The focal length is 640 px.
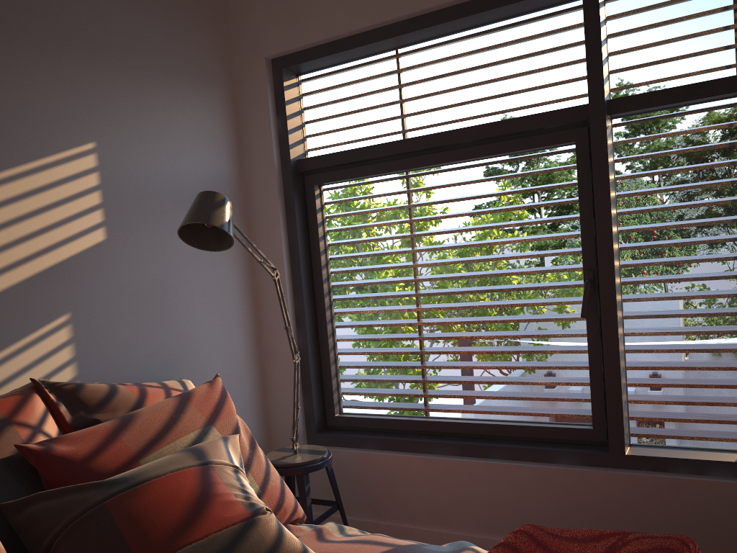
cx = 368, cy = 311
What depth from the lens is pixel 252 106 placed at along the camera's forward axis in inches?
125

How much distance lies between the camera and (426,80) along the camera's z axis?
2890mm

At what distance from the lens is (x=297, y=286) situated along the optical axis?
10.5ft

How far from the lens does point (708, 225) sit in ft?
7.89

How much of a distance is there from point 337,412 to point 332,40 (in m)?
1.81

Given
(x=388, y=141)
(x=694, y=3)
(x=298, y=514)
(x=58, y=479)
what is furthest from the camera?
(x=388, y=141)

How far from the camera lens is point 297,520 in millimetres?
2107

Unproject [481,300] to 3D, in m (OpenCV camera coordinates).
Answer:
(0.51, -0.05, 2.87)

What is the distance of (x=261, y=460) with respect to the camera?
209cm

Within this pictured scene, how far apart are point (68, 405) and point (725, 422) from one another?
237 cm

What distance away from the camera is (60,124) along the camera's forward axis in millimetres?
2336

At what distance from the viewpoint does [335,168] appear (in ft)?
10.3

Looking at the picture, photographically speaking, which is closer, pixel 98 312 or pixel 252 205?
pixel 98 312

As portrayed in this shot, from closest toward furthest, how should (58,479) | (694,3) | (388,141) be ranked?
(58,479)
(694,3)
(388,141)

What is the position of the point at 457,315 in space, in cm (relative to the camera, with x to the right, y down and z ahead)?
(41, 2, 294)

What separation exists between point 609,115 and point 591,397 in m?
1.13

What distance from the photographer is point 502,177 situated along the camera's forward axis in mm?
2767

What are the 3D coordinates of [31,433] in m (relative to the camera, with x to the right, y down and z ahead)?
(-0.98, 0.35, 1.85)

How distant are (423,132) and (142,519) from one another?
2.09 meters

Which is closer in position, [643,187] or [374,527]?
[643,187]

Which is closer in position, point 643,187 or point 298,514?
point 298,514

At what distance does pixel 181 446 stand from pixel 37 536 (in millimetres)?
475

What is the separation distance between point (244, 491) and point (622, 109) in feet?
6.44
